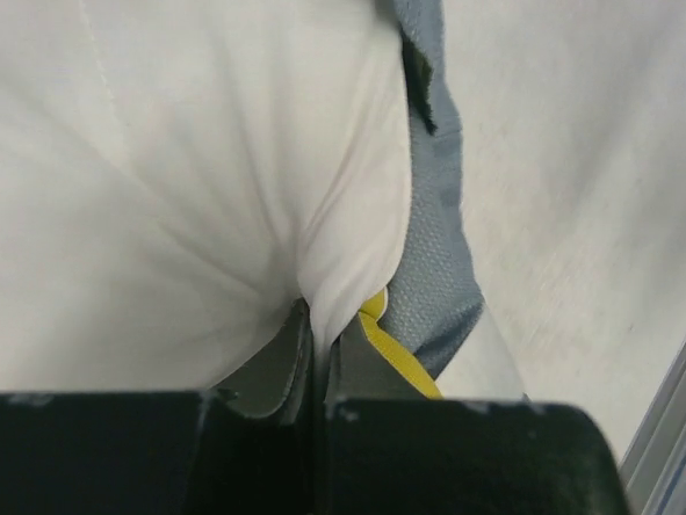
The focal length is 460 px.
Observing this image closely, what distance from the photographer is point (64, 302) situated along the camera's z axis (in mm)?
162

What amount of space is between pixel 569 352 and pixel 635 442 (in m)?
0.100

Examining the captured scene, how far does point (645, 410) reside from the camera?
1.024 feet

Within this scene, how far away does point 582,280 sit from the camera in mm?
278

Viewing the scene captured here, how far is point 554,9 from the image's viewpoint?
0.257 m

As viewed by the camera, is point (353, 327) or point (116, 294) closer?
point (353, 327)

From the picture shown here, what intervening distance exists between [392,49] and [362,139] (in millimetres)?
41

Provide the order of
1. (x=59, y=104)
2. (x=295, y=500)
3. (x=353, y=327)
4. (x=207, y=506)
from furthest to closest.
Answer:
(x=59, y=104), (x=353, y=327), (x=295, y=500), (x=207, y=506)

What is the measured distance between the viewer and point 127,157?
16.8cm

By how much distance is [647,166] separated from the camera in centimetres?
30.0

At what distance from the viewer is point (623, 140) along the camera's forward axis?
0.947 ft

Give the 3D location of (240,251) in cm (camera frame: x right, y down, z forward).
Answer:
(-4.0, -0.2, 17.9)

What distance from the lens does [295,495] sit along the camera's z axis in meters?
0.066

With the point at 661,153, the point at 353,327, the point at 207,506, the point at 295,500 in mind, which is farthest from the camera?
the point at 661,153

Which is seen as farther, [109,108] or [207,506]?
[109,108]

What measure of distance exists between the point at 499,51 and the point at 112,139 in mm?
196

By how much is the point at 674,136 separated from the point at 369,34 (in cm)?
25.7

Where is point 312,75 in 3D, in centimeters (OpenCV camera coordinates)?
(-1.2, -7.0, 17.6)

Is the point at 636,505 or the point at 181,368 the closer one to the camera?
the point at 181,368

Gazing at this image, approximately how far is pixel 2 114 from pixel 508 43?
23.3 cm

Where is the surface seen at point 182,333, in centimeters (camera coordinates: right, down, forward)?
(-6.2, 2.9, 17.7)

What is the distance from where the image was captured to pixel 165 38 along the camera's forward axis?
0.165 metres

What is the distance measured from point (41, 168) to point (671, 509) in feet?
1.461
